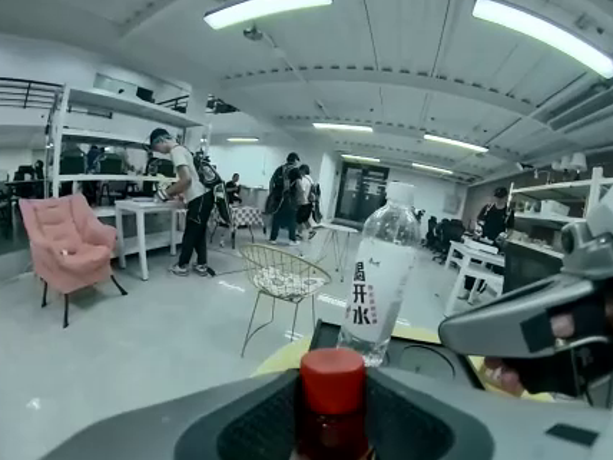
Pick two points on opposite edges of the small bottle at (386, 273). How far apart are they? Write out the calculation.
Physical span ≈ 5.8 cm
Edge pixels: (353, 265), (407, 279)
Span in pixels = √((407 - 353)² + (279 - 265)²) = 56 px
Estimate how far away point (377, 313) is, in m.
0.218
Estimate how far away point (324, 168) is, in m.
4.797
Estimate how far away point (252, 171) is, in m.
5.244
